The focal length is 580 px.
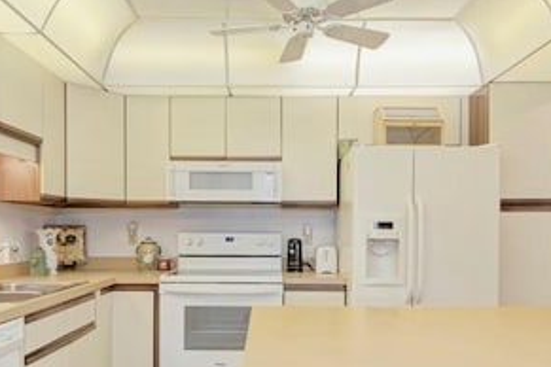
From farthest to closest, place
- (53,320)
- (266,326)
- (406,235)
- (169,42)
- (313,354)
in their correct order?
(169,42) → (406,235) → (53,320) → (266,326) → (313,354)

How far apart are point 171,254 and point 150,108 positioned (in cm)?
104

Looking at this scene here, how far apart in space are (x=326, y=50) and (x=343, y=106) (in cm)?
38

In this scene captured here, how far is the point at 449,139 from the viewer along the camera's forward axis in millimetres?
3857

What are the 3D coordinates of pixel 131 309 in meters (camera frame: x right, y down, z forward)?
(-0.88, 0.78, 3.50)

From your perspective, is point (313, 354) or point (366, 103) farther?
point (366, 103)

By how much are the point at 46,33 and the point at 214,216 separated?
1680 mm

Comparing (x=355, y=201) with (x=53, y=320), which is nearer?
(x=53, y=320)

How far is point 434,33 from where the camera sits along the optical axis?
3.62 m

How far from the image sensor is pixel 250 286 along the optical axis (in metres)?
3.38

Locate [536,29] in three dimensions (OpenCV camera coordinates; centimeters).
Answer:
(131, -76, 298)

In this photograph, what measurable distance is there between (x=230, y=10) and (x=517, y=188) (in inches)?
79.5

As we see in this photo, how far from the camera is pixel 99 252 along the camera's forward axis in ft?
13.5

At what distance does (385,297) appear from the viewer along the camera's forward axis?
3.15m

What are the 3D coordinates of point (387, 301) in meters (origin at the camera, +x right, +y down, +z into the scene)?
(0.62, 0.66, 3.14)

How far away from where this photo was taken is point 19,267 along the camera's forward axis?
356 centimetres

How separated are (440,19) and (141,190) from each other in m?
2.15

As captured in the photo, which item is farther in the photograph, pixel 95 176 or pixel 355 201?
pixel 95 176

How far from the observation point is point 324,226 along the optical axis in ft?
13.6

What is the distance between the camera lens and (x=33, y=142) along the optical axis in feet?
10.9

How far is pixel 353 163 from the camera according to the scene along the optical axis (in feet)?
10.6

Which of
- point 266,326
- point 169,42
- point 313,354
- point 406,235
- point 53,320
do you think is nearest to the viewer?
point 313,354

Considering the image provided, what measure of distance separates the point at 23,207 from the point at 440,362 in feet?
10.7
